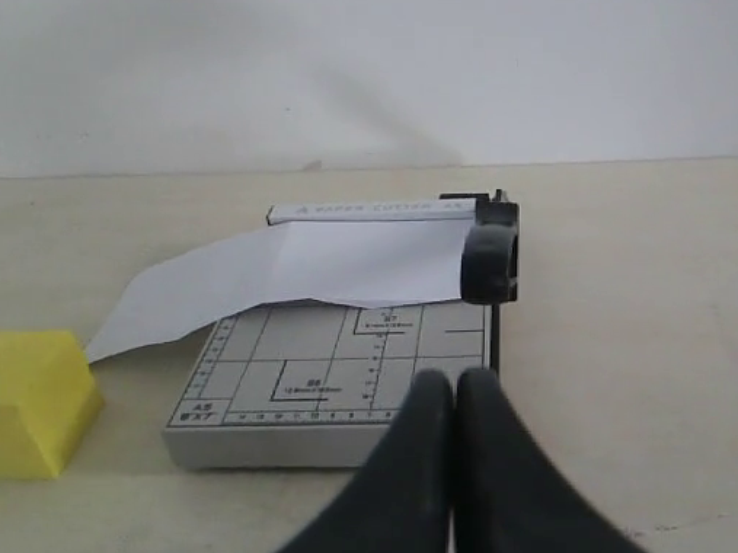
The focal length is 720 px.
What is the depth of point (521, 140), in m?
0.69
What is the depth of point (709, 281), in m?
0.53
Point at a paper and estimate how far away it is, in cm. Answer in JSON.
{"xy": [287, 274], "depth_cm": 50.4}
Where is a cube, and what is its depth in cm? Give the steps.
Pixel: (38, 396)
Endpoints: (49, 331), (49, 479)
Size in pixels = 479 - 331 = 148 px
Actual size ~ 8.6 cm
Depth = focal length * actual size / size in pixels = 720 * 8.6 / 148 = 41.8 cm
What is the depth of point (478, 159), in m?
0.71
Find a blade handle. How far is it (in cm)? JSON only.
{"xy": [488, 252], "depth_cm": 25.5}
